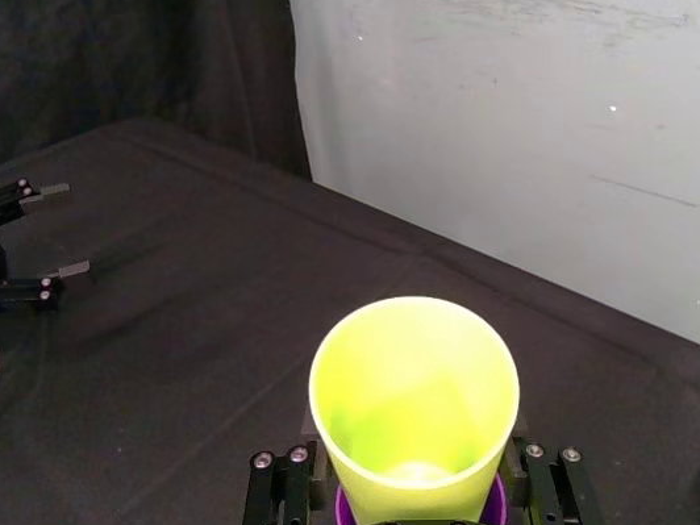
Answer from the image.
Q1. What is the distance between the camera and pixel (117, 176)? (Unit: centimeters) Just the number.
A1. 65.4

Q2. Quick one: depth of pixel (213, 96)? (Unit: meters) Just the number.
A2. 0.851

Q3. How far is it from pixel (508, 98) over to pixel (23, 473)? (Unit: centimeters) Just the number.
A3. 61.8

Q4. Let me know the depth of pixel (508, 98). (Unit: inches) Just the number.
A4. 25.6

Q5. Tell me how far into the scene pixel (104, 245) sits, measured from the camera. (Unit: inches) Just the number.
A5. 21.0

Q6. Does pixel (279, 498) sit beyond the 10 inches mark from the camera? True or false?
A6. false

